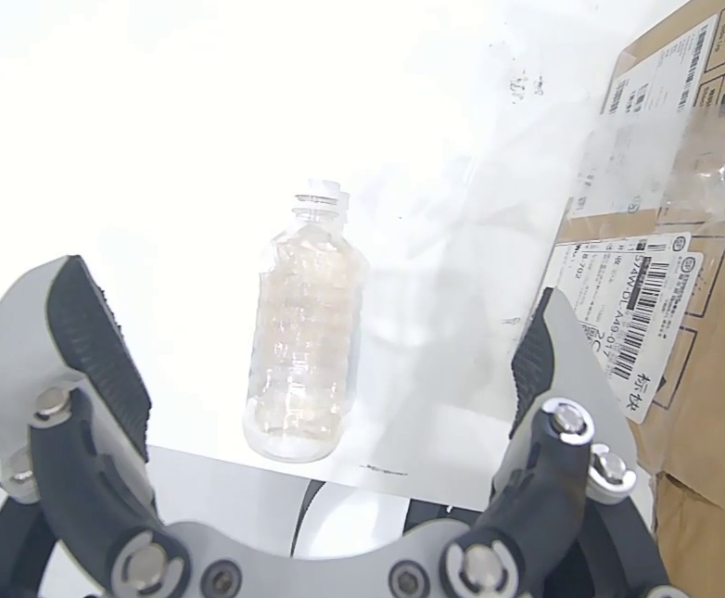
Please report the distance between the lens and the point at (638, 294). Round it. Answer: Approximately 23 cm
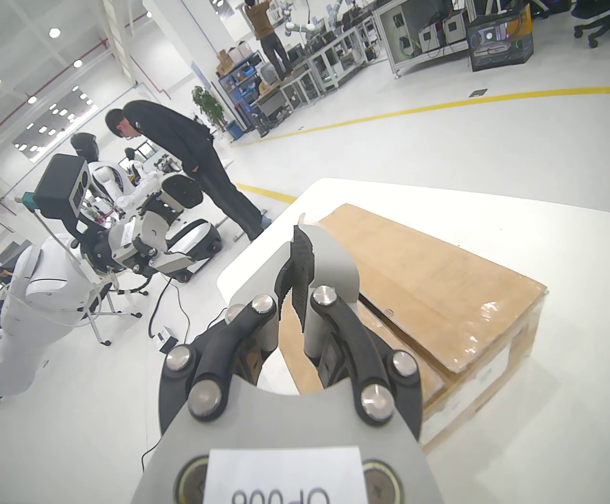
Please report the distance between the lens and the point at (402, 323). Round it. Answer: Approximately 22 cm
